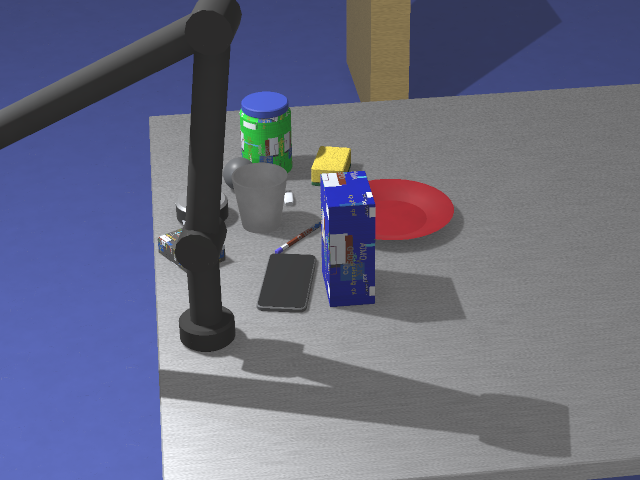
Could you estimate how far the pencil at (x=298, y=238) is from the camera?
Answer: 2.2 meters
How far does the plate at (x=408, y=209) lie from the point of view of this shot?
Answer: 2.3 meters
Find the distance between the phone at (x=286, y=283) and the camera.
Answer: 2.1 meters
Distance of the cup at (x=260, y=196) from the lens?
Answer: 2.2 meters
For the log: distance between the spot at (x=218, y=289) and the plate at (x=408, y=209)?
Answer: 0.5 meters
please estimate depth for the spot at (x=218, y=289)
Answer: 1.9 meters
